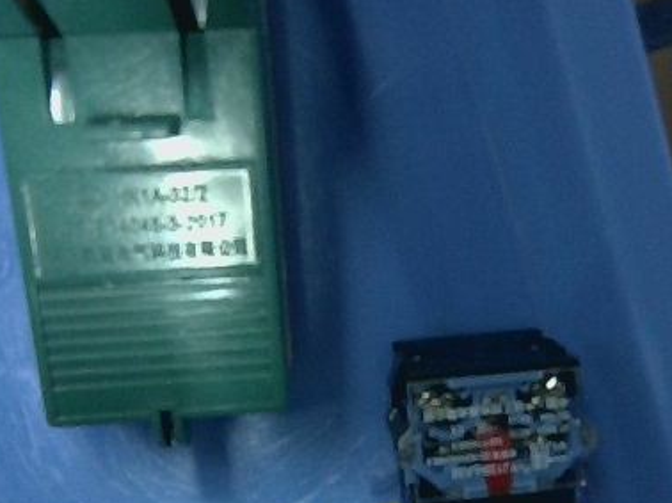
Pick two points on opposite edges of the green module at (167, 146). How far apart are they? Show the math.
Physical span ≈ 4.3 cm
Edge pixels: (5, 157), (269, 140)
Span in the image = √((269 - 5)² + (157 - 140)²) = 265 px
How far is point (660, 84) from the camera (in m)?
0.17
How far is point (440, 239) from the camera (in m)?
0.17
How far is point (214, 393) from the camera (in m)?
0.15
